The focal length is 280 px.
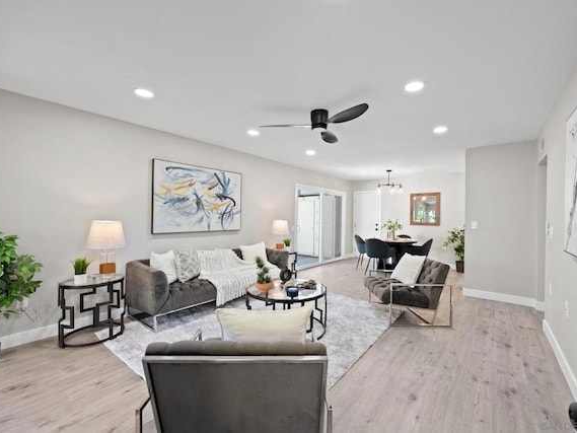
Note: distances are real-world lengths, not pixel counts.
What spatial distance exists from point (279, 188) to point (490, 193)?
3.76 m

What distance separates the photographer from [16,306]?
278 centimetres

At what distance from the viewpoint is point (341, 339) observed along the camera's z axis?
9.59 feet

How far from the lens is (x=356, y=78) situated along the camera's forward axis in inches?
92.0

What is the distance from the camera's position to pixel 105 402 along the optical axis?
2.01m

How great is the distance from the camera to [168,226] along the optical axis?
13.1 feet

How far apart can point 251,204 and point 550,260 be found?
14.0 feet

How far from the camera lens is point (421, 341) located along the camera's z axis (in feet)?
9.51

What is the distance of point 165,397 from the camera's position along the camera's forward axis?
118 cm

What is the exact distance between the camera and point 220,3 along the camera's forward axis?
1.57m

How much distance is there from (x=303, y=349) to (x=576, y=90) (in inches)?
112

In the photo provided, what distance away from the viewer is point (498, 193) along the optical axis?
4282mm

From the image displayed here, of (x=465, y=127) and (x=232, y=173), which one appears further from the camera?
(x=232, y=173)

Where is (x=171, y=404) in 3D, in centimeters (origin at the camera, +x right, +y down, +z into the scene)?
(-49, 79, 119)

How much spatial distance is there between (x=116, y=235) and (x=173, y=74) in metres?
1.85

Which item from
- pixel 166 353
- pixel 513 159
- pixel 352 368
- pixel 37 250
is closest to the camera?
pixel 166 353

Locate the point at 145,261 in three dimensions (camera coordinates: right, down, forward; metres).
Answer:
(-1.88, 0.59, 3.71)

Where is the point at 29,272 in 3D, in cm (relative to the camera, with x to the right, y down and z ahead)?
(-230, 50, 252)

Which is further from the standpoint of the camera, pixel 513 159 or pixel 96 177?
pixel 513 159

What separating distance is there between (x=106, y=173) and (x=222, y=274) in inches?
76.0

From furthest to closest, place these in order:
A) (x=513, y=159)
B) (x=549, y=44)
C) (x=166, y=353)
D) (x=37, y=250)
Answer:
1. (x=513, y=159)
2. (x=37, y=250)
3. (x=549, y=44)
4. (x=166, y=353)

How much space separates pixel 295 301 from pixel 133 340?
1741 millimetres

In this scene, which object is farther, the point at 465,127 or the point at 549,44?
the point at 465,127
